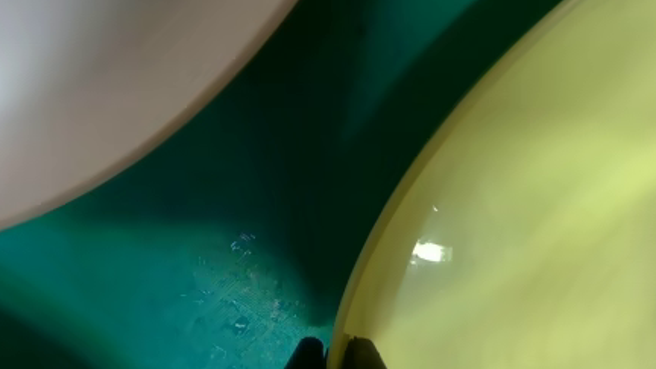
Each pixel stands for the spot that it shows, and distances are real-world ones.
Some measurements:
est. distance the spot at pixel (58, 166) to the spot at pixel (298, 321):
5.2 cm
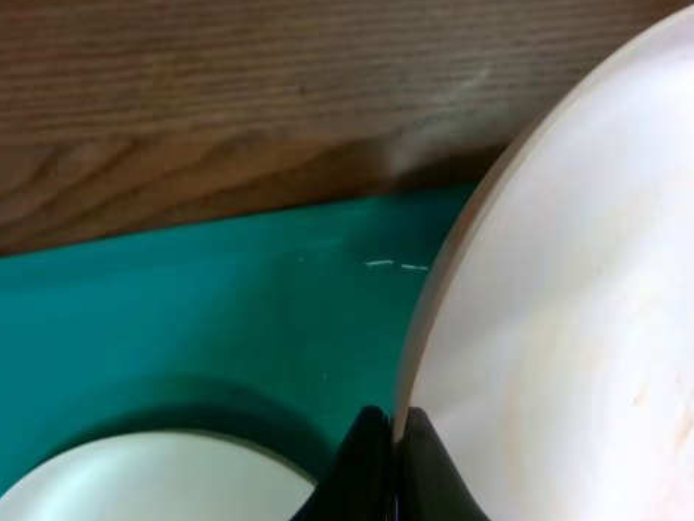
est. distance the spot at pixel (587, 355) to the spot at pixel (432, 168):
11.9 cm
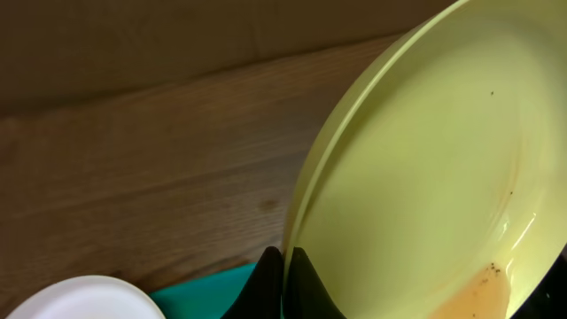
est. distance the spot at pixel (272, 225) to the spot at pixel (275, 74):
22.1 cm
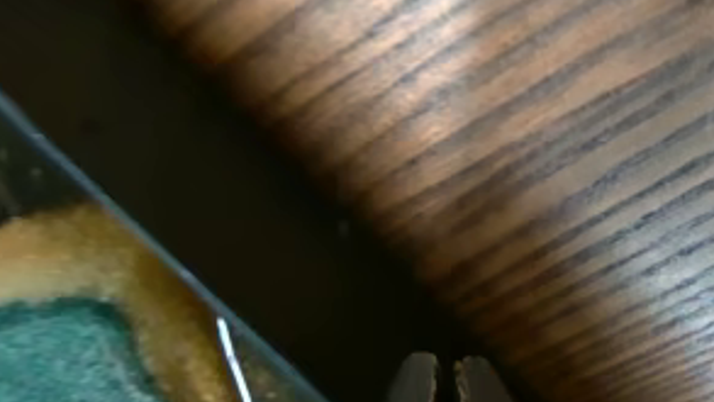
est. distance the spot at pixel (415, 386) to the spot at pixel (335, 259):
5.0 cm
